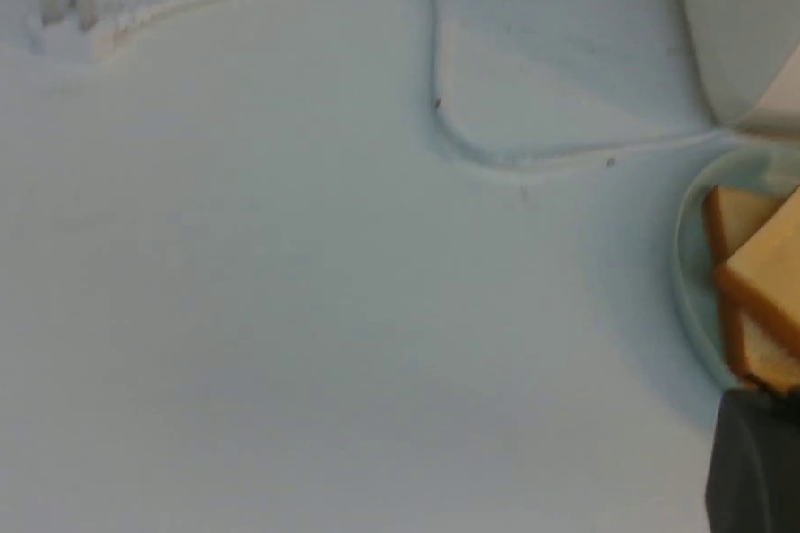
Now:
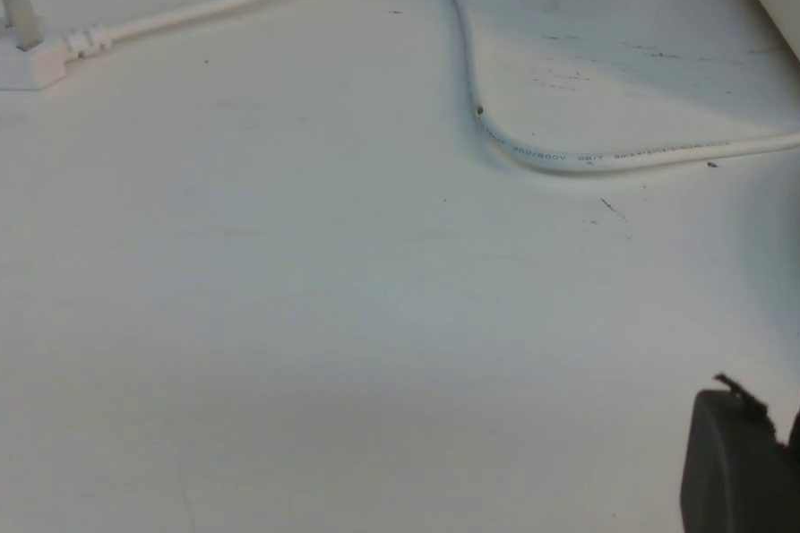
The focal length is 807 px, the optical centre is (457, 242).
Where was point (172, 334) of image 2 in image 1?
[202, 280]
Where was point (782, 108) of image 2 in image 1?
[680, 111]
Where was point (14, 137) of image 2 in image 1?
[80, 106]
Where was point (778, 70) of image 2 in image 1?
[687, 73]
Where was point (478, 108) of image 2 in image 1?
[436, 102]
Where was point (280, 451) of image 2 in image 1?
[274, 368]
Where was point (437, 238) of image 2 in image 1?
[393, 214]
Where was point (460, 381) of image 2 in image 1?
[397, 327]
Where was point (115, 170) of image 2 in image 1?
[157, 141]
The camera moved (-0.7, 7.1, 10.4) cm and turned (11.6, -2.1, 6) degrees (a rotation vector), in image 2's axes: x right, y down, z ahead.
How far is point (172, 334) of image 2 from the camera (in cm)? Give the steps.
In image 1: (202, 280)
Lens distortion: small
With the camera's turn undone = (202, 280) rotated by (-11.6, 2.1, -6) degrees = (240, 472)
Parallax in y = 472 - 334 = 138 px
Pixels from centre = 472 - 242 = 230 px
Depth = (focal length * move down - pixels from centre * move ahead) / parallax = (807 * 7.1 - 230 * 10.4) / 138 = (5729.7 - 2392) / 138 = 3337.7 / 138 = 24.2 cm
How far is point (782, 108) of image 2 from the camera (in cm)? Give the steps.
In image 1: (680, 111)
Lens distortion: small
With the camera's turn undone = (680, 111) rotated by (-11.6, 2.1, -6) degrees = (702, 251)
Parallax in y = 251 - 108 = 143 px
Pixels from centre = 251 - 242 = 9 px
Depth = (focal length * move down - pixels from centre * move ahead) / parallax = (807 * 7.1 - 9 * 10.4) / 143 = (5729.7 - 93.6) / 143 = 5636.1 / 143 = 39.4 cm
